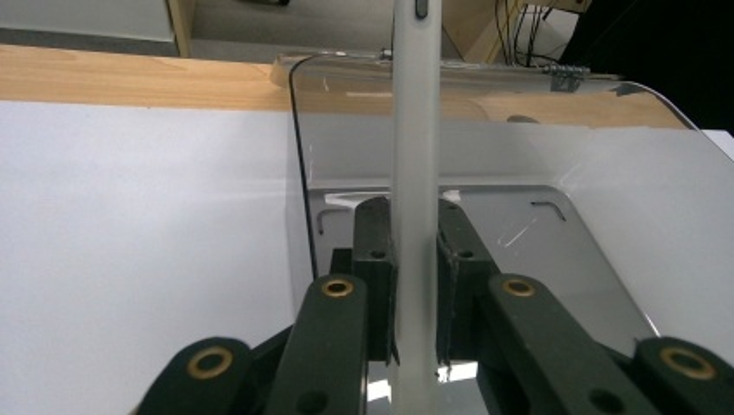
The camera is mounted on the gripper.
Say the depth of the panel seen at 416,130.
87mm
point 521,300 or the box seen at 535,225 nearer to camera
point 521,300
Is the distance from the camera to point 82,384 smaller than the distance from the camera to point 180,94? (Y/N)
Y
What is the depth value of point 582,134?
281mm
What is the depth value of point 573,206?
296mm
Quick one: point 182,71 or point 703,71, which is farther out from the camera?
point 703,71
